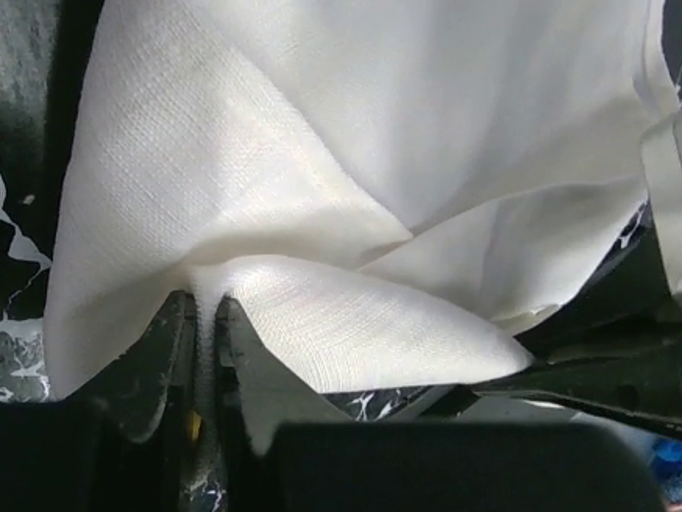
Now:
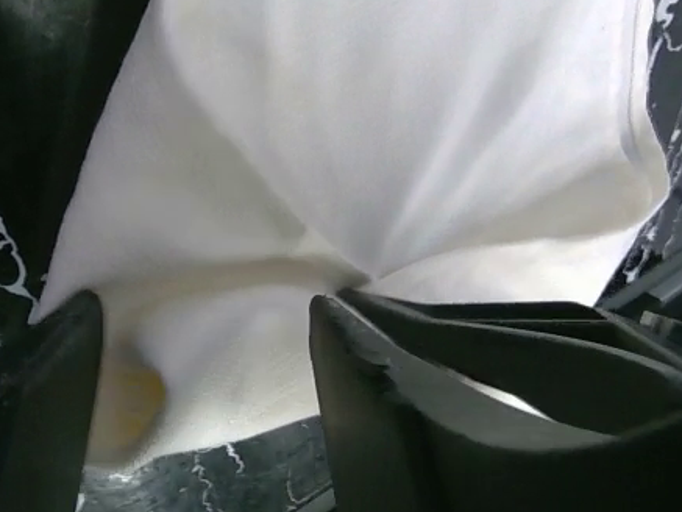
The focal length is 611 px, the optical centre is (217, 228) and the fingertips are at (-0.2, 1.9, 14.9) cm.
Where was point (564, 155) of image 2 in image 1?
[579, 94]
